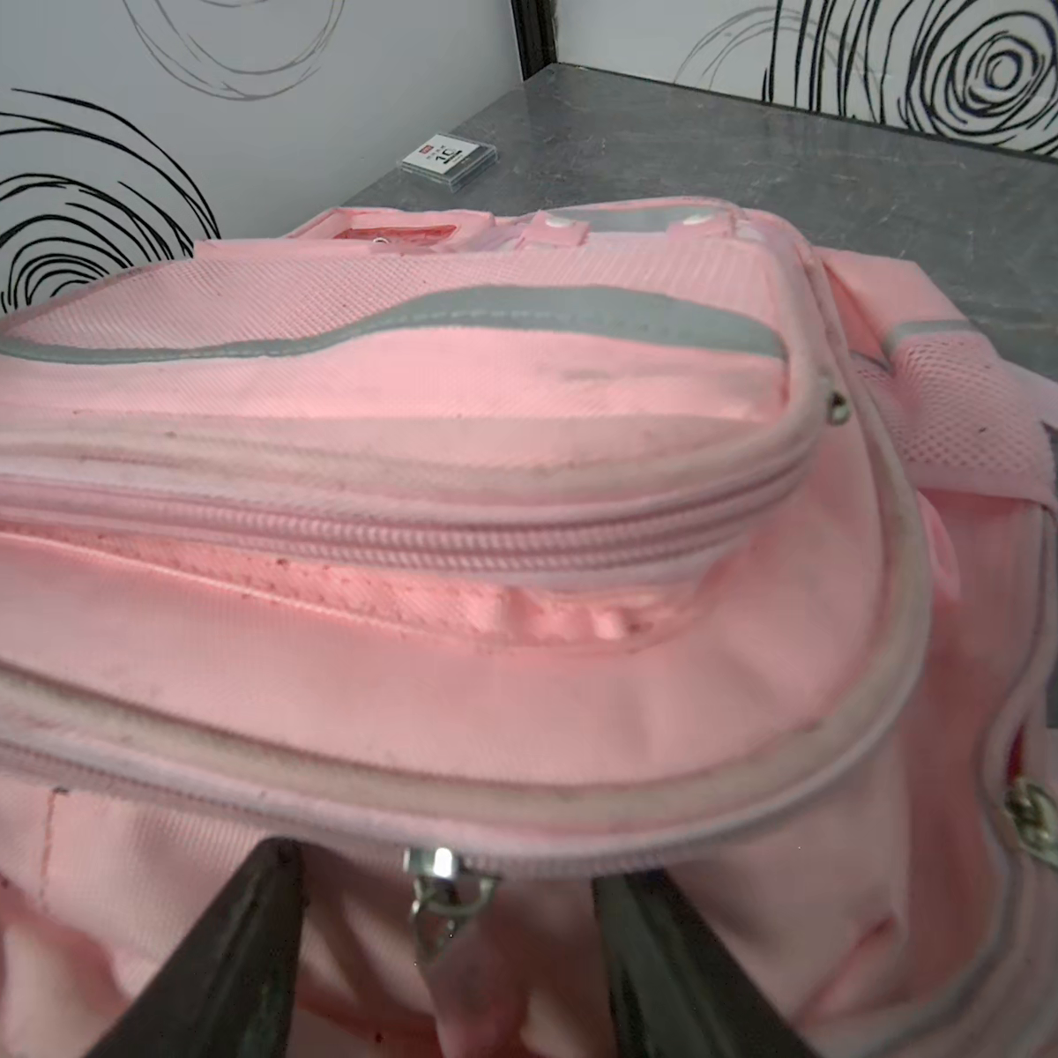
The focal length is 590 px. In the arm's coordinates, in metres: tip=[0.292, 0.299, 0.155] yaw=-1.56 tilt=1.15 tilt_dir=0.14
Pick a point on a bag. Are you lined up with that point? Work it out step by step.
Bag: at (510, 556)
Where the gripper would land if it went straight down: (439, 863)
Error right in the image ~ 0.020 m
Error up in the image ~ 0.028 m
Image right, in the arm's axes = (cos(yaw), sin(yaw)) = (cos(-1.56), sin(-1.56)) = (0.011, -1.000)
Image up, in the arm's axes = (-sin(yaw), cos(yaw)) = (1.000, 0.011)
Move = error right * image right + error up * image up = 0.020 * (0.011, -1.000) + 0.028 * (1.000, 0.011) = (0.028, -0.020) m
New position = tip + move = (0.292, 0.299) + (0.028, -0.020) = (0.320, 0.279) m
Distance to move = sqrt(0.028**2 + (-0.020)**2) = 0.034 m
Lined up (within 0.02 m)? 0.034 >= 0.02, so no
